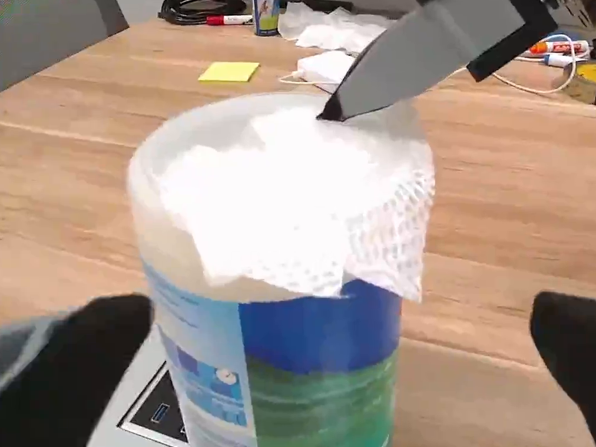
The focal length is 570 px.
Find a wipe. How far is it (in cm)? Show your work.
Pixel: (300, 207)
Endpoints: (155, 180), (430, 206)
Apparent span = √((430 - 155)² + (206 - 180)²) = 276 px
True span ≈ 9.4 cm
Distance from the camera = focal length · true span / apparent span = 570 · 9.4 / 276 = 19.4 cm
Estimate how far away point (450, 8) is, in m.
0.192
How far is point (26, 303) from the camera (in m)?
0.442
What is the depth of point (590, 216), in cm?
53.4
